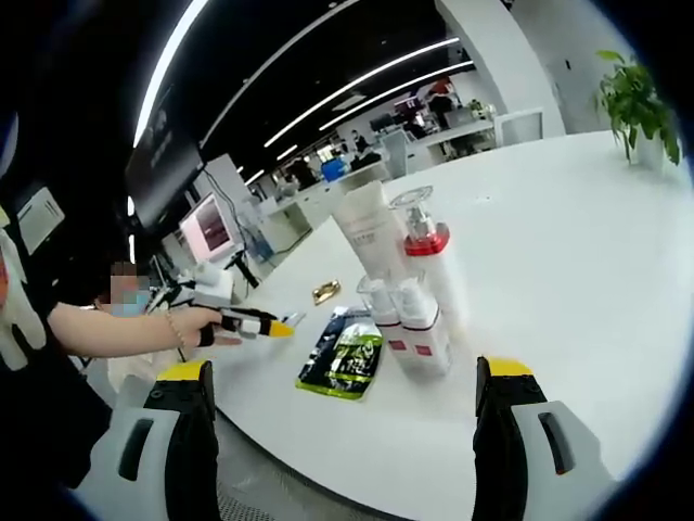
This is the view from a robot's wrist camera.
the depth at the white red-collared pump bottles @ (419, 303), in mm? I'd say 164mm.
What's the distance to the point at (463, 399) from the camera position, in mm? Roughly 167mm.
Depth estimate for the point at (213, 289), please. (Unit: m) About 0.335m from the camera.
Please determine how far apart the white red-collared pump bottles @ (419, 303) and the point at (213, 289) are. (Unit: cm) That's roughly 32.0cm.
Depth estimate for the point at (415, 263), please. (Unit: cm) It's roughly 19.9cm from the lens.
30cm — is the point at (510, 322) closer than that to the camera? Yes.
